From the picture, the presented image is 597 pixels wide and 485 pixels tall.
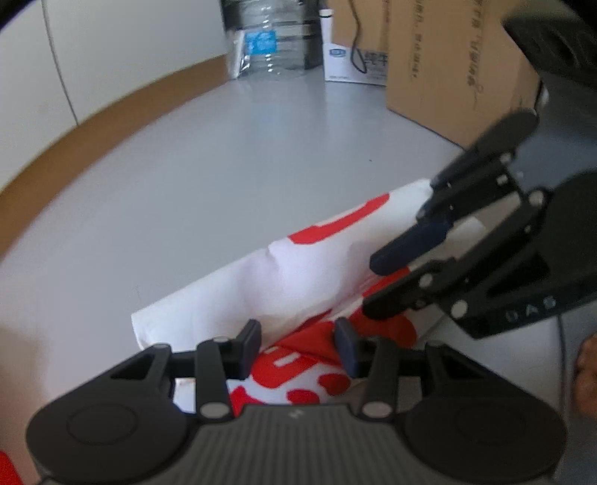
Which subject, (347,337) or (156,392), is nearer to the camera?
(156,392)

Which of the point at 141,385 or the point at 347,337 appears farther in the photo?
the point at 347,337

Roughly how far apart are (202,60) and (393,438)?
0.719m

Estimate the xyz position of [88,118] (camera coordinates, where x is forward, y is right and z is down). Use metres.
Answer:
(0.324, -0.362, -0.238)

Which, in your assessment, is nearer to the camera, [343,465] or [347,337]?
[343,465]

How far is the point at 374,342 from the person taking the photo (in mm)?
97

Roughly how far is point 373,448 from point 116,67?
1.918 ft

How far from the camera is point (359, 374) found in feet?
0.308

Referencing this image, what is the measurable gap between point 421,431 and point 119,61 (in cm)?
59.6

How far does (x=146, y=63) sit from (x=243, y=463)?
0.608 m

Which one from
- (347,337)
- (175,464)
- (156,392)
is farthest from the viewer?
(347,337)

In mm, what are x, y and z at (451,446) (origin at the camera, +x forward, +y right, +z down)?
(41, 32, 40)

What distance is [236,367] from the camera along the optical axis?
95mm

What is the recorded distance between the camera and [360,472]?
0.039 metres

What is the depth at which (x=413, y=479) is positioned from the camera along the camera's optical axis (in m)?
0.035

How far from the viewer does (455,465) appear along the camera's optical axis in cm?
3.6

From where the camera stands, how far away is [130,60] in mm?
342

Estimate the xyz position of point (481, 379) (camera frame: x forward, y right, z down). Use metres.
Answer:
(0.062, 0.054, 0.036)

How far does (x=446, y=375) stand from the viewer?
68 millimetres

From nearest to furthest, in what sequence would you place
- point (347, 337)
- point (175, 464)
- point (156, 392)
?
point (175, 464) < point (156, 392) < point (347, 337)

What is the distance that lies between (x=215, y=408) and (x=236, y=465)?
0.82 inches

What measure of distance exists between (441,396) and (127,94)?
58.9 cm

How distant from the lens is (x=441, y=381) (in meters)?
0.066
